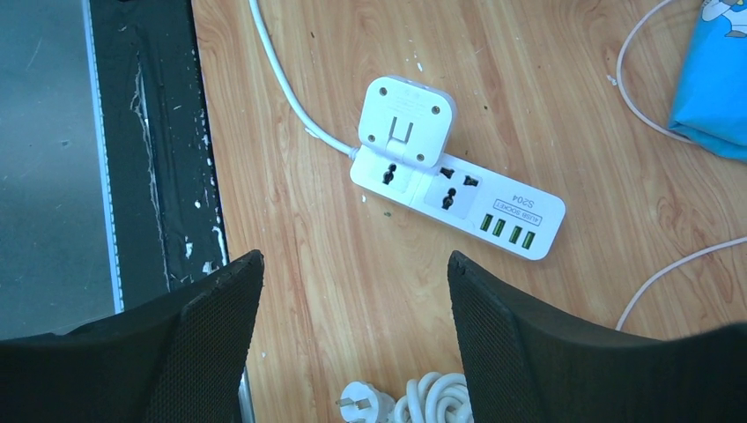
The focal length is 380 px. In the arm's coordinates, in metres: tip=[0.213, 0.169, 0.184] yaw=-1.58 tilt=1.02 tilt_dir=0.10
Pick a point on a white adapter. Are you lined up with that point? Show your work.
White adapter: at (408, 119)
Spot straight below the gripper: (401, 260)
Gap right in the picture: about 0.013 m
Gap up in the picture: about 0.098 m
Picture right, in the arm's axes = (cos(yaw), sin(yaw)) = (cos(-1.58), sin(-1.58)) = (-0.009, -1.000)
Picture up, in the arm's axes = (-sin(yaw), cos(yaw)) = (1.000, -0.009)
Move = gap right * picture right + gap up * picture up = 0.013 * (-0.009, -1.000) + 0.098 * (1.000, -0.009) = (0.098, -0.014) m
New position = tip + move = (0.213, 0.169) + (0.098, -0.014) = (0.311, 0.155) m
Distance to move = sqrt(0.098^2 + (-0.014)^2) = 0.099 m
Lined up (within 0.02 m)? 0.099 >= 0.02, so no
